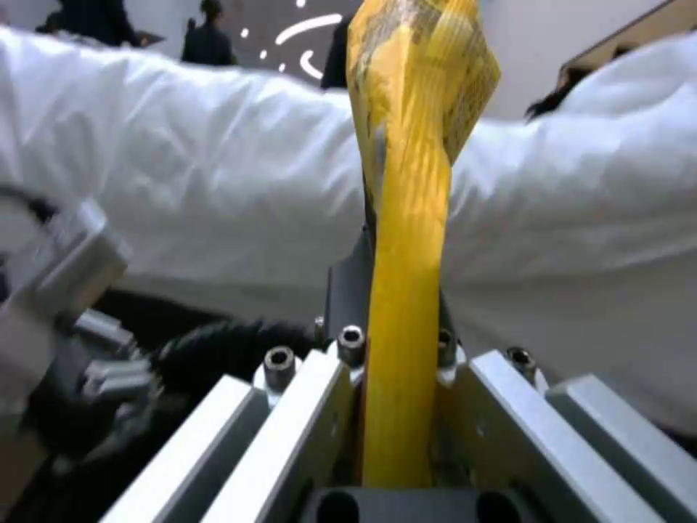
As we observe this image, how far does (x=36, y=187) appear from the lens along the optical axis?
39.1cm

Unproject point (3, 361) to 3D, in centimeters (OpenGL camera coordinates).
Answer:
(-16.4, -3.6, -16.6)

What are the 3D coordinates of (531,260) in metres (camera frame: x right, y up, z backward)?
(0.192, 0.001, -0.369)

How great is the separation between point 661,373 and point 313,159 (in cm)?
43.1

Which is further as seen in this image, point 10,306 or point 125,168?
point 125,168

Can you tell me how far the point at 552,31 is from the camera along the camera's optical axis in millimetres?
1803

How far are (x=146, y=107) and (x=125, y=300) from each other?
191 mm

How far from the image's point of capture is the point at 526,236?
0.360m

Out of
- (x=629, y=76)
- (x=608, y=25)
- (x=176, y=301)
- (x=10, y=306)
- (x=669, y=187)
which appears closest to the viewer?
(x=10, y=306)

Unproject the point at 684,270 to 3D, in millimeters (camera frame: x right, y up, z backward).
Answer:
(364, -7, -376)

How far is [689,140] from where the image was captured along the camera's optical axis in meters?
0.359

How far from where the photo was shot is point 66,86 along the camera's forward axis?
40.0 cm

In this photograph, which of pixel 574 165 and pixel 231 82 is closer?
pixel 574 165

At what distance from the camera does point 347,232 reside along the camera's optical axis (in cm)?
37.3

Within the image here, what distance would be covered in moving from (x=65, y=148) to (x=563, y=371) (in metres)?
0.597

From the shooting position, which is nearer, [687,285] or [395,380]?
[395,380]

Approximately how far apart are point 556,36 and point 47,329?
2.165m

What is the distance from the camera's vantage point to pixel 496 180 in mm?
358

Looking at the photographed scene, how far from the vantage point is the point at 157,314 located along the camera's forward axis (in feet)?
1.509

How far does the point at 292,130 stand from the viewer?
391 mm

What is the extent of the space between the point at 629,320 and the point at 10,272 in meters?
0.532

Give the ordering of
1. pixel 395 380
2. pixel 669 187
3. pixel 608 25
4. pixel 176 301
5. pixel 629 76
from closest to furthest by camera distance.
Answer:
pixel 395 380
pixel 669 187
pixel 176 301
pixel 629 76
pixel 608 25

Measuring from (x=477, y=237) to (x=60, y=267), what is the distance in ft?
1.109
